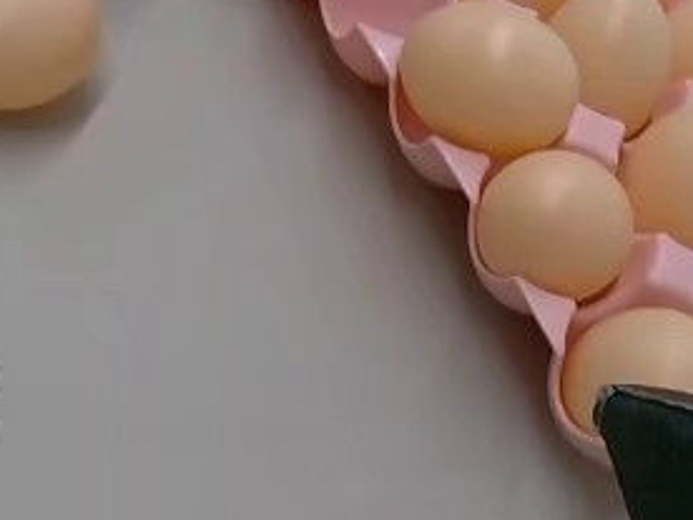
**Say the depth of the surface at 598,305. In inches, please.**
10.4 in.

**what is distance of the surface at 465,317 to the camera
In inches, please.**
11.0 in.

**Now determine: the surface at 292,71 or the surface at 385,445, which is farther from the camera?**
The surface at 292,71.

**i need the depth for the surface at 518,139
In inches, please.**
10.6 in.

